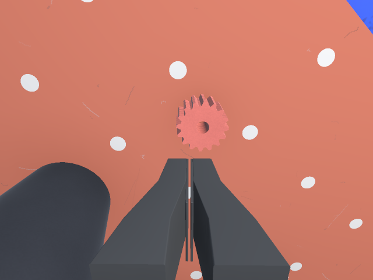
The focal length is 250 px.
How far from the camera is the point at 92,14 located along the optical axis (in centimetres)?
12.9

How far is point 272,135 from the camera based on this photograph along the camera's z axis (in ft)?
0.525

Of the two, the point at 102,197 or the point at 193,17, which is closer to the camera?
the point at 193,17

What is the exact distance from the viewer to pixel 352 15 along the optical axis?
0.437 ft

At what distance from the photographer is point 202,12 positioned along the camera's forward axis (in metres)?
0.130

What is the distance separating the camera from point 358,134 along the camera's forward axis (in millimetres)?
162

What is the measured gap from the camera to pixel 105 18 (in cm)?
13.0

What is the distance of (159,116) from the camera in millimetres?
152

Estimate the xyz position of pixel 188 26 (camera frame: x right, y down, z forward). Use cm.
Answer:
(0.1, -6.0, 13.2)

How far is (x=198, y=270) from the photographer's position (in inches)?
8.17

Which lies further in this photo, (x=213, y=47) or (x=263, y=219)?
(x=263, y=219)

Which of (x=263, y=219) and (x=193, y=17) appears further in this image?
(x=263, y=219)

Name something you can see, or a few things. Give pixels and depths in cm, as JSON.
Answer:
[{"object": "gear", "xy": [203, 129], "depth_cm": 14.4}, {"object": "cup", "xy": [53, 224], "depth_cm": 11.0}]

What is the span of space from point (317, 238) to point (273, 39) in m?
0.156

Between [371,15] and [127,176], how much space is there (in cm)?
16.9

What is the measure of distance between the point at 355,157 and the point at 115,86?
0.529 ft

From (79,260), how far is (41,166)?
81 mm

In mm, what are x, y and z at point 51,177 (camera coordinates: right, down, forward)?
(-76, 21, 141)
